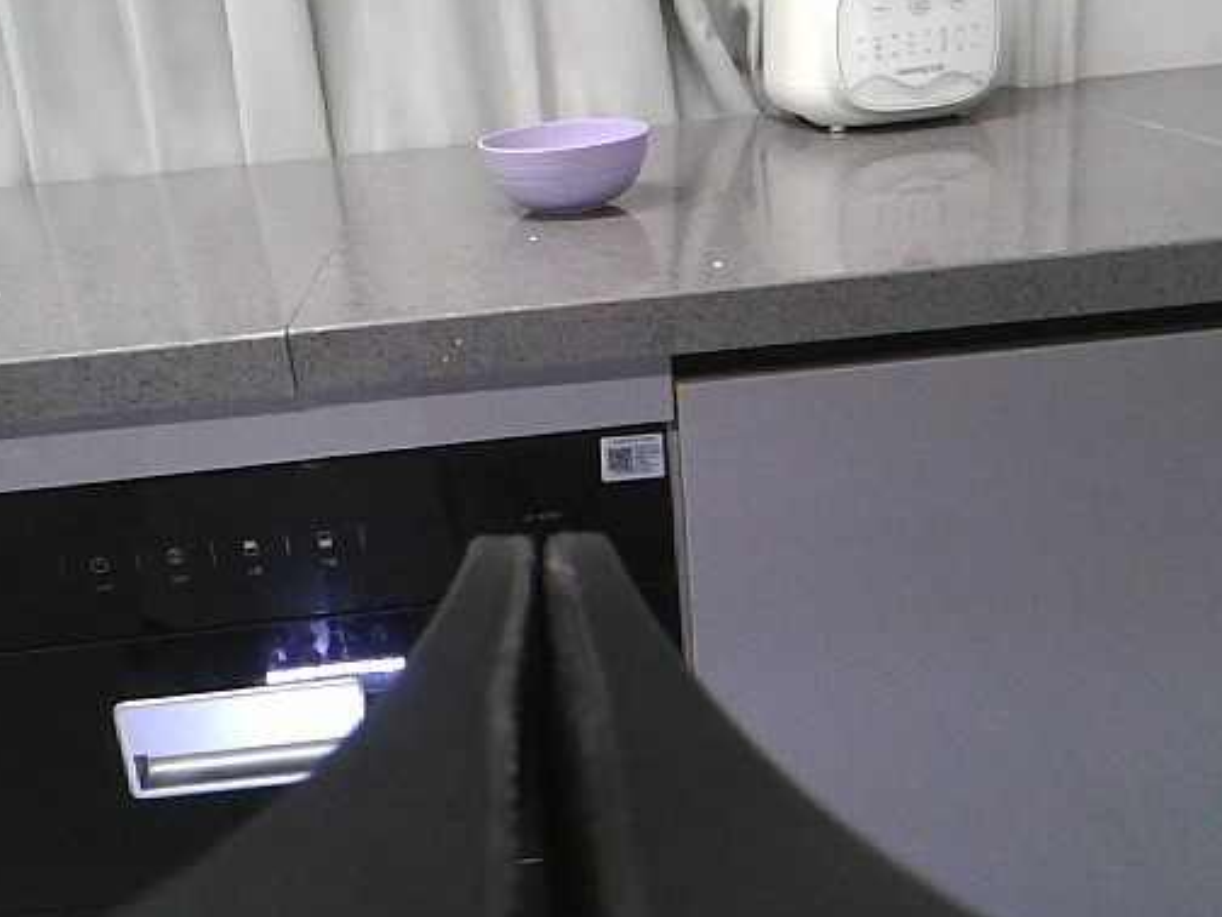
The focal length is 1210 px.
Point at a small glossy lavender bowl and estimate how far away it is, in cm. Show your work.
Position in the image: (573, 166)
Edges: (490, 166), (641, 166)
Size in pixels = 641 - 490 = 151 px
Real size ~ 11.4 cm
Distance = focal length * real size / size in pixels = 1210 * 11.4 / 151 = 91.4 cm
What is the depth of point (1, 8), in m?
1.28
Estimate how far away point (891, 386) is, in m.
0.75
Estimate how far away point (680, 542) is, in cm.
78.8
